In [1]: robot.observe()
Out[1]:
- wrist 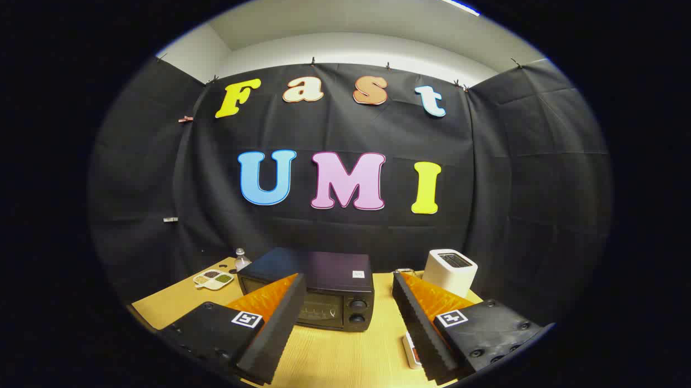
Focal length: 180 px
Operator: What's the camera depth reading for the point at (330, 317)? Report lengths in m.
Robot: 0.333
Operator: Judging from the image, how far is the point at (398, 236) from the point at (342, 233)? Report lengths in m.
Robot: 0.282
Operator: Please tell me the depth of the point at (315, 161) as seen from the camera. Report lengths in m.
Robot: 0.876
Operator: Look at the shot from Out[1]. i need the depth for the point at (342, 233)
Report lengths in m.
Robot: 0.862
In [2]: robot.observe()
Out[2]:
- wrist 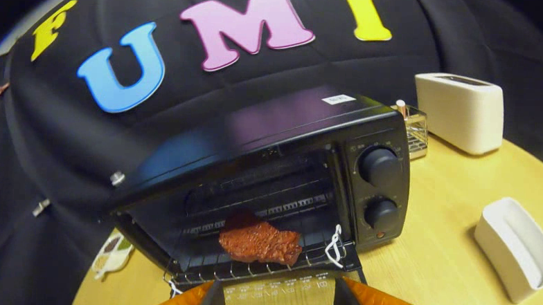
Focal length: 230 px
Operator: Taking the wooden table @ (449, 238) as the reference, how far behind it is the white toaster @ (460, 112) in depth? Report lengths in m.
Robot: 0.126
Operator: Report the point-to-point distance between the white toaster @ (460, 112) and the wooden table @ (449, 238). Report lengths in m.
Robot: 0.294
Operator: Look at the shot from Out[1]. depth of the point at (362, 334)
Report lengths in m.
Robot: 0.326
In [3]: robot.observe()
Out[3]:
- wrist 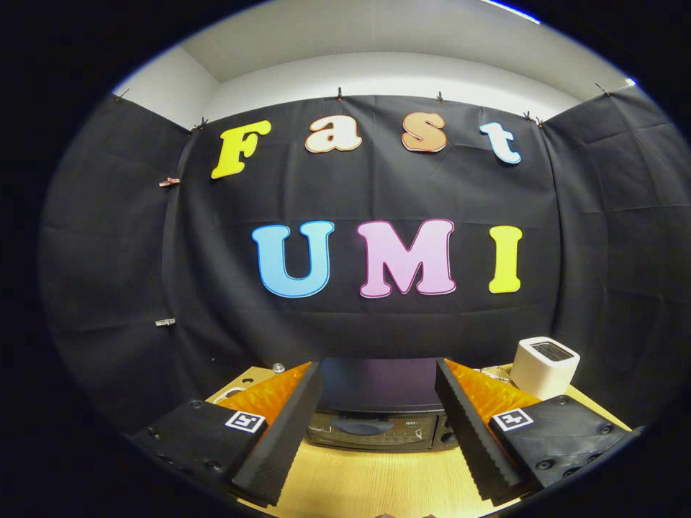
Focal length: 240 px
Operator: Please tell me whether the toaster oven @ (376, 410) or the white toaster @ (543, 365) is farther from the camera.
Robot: white toaster
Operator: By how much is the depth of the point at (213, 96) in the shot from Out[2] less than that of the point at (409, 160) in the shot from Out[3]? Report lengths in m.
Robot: 0.197
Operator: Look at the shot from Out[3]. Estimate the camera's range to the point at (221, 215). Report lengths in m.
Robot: 0.930
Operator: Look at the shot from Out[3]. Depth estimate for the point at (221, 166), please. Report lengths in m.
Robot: 0.956
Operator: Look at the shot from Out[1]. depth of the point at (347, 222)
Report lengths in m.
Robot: 0.867
